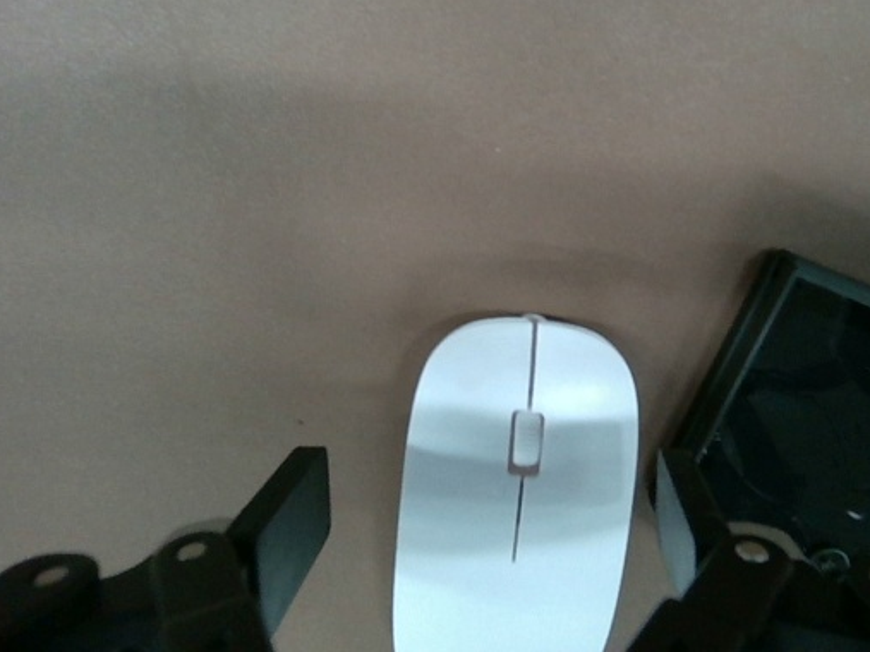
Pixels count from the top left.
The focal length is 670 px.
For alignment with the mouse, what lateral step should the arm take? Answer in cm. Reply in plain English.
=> Roughly 0.8cm right.
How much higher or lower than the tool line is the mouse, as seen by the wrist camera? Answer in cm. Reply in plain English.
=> It's 2.0cm up.
